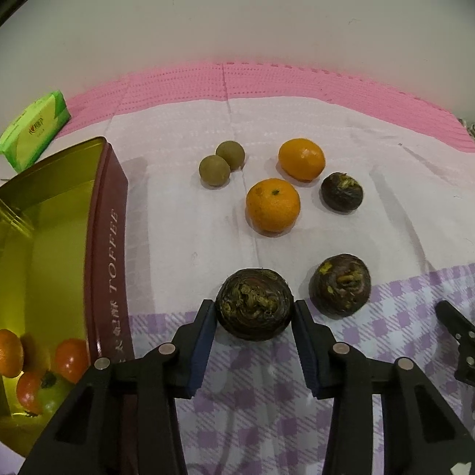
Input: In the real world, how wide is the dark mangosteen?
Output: 3.9cm
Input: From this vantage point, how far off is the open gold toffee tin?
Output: 12.0cm
